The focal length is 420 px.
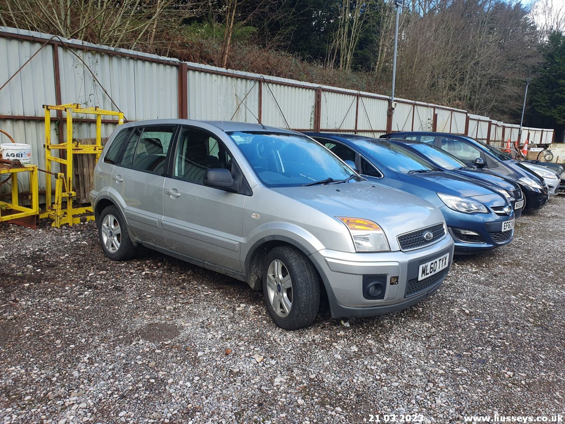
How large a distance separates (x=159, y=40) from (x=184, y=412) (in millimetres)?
11044

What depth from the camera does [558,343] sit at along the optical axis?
10.9ft

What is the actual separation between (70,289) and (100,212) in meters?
1.23

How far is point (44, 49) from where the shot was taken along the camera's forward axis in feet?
21.3

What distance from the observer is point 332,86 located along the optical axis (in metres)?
18.5

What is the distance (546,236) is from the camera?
6.98 m

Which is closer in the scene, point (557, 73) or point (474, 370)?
point (474, 370)

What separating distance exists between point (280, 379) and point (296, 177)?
1775 mm

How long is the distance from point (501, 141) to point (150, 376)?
2941 cm

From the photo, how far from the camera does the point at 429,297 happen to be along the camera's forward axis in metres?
4.01

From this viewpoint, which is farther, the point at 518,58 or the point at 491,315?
the point at 518,58

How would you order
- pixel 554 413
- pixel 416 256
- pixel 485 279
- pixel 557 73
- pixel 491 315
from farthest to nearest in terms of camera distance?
pixel 557 73 → pixel 485 279 → pixel 491 315 → pixel 416 256 → pixel 554 413

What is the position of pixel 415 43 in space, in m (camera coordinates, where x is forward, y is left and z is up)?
(26.22, -8.22, 10.39)

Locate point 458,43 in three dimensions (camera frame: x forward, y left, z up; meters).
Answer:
(31.31, -12.97, 12.40)

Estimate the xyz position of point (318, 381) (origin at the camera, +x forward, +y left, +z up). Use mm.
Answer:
(2732, -232, -1088)

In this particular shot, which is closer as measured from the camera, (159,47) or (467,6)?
(159,47)

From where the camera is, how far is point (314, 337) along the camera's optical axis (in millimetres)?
3268

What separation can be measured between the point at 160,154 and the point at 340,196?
1967mm

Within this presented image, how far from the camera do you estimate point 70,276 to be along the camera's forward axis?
14.4ft

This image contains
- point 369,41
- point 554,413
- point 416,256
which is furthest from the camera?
point 369,41

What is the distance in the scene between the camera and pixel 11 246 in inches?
208

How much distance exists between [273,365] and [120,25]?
330 inches

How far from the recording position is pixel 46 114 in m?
6.11
